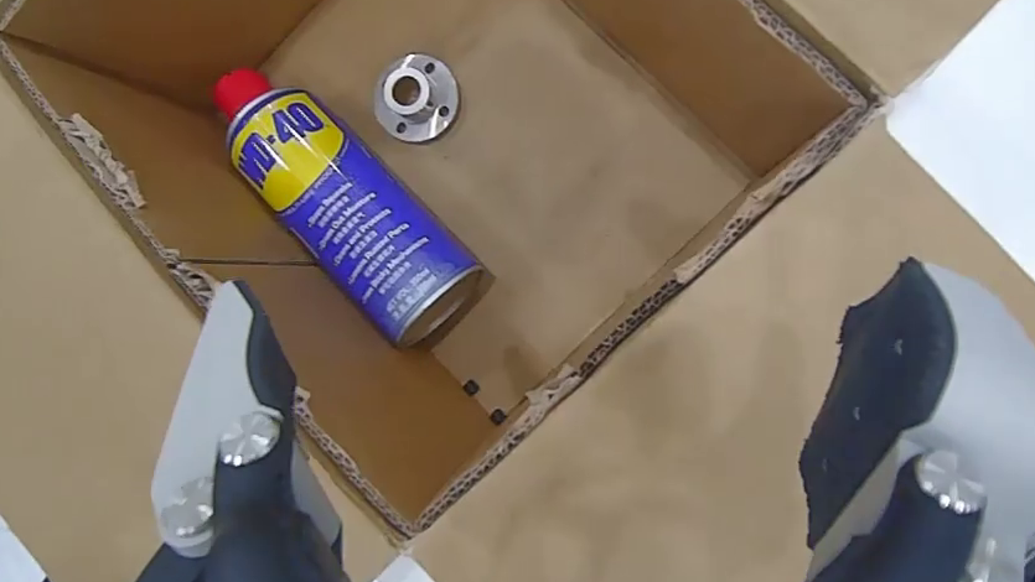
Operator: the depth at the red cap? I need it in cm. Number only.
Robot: 34.9
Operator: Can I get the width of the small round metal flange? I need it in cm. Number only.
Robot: 5.7
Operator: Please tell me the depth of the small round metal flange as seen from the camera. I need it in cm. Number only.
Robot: 38.1
